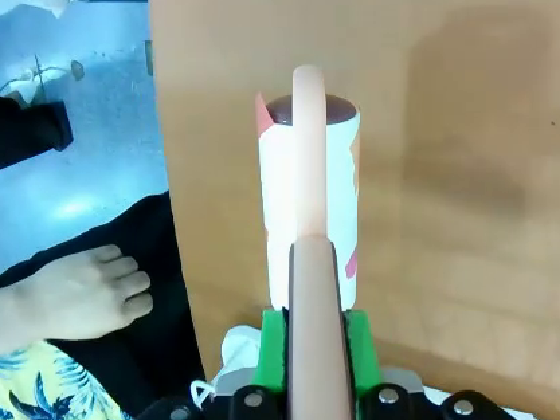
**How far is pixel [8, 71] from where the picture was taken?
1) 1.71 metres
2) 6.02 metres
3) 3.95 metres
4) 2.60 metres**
1

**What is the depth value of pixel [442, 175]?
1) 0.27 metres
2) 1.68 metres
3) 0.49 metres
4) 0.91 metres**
1

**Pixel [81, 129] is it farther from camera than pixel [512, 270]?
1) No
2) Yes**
2

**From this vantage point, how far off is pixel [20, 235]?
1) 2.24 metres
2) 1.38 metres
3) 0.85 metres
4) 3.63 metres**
1

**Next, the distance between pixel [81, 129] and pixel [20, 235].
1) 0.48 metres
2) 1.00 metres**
2

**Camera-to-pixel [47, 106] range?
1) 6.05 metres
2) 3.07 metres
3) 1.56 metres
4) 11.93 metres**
3

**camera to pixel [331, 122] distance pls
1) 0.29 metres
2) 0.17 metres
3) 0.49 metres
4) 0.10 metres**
2

